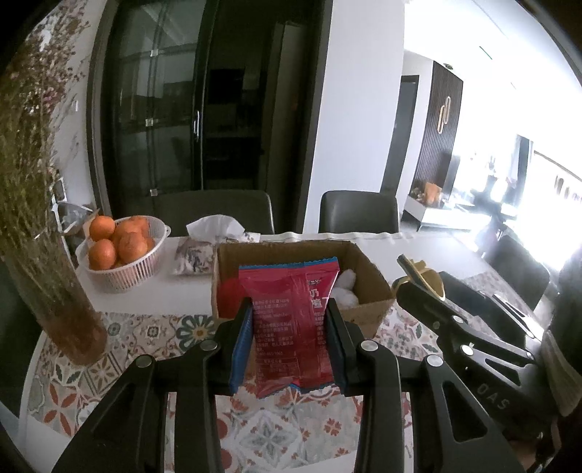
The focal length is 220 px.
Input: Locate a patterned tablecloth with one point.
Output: (152, 334)
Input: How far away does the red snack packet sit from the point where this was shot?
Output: Roughly 4.1 in from the viewpoint.
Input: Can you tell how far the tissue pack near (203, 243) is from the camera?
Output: Roughly 19.0 in.
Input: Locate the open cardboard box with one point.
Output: (367, 287)
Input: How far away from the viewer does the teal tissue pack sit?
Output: There isn't a teal tissue pack in this view.
